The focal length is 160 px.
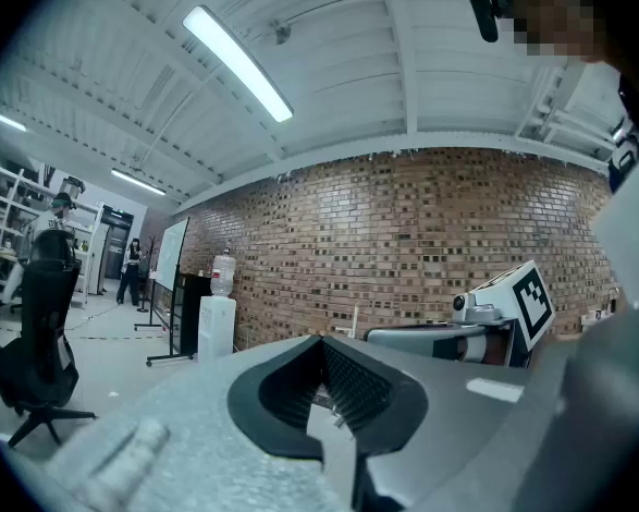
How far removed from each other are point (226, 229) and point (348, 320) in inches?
80.12

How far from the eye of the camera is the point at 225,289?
5.329 feet

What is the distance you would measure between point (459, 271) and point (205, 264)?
3.088 meters

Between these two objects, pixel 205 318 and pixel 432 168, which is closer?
pixel 432 168

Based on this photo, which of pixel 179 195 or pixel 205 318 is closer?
pixel 205 318

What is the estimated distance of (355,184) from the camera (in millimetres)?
1526

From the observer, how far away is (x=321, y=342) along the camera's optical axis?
10.0 centimetres

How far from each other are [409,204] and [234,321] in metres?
2.236

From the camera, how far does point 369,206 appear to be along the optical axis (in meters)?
1.422

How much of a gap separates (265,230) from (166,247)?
1564 millimetres

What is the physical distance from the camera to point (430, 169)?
1257 millimetres

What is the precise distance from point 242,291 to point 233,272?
257 millimetres

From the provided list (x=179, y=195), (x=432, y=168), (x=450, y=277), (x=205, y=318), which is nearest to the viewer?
(x=450, y=277)

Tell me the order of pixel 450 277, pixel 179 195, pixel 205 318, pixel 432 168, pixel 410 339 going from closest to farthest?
pixel 410 339
pixel 450 277
pixel 432 168
pixel 205 318
pixel 179 195

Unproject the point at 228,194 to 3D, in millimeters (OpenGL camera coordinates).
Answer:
(-1491, 1008, -2388)

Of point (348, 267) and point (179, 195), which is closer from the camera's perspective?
point (348, 267)

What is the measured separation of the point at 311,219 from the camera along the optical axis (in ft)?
5.350

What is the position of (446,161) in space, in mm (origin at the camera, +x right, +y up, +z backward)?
(1207, 891, -1203)

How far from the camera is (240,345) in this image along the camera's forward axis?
166.3cm

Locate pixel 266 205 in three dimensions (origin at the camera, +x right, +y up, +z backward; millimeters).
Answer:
(-663, 633, -1944)

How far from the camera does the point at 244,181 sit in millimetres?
2278

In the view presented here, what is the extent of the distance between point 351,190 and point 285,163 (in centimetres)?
105.2

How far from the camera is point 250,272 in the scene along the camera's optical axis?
180.8 cm
